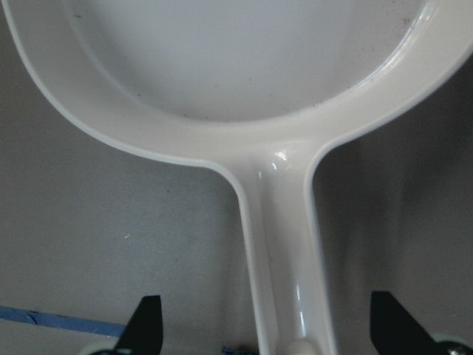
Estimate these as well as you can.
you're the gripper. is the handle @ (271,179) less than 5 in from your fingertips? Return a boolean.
True
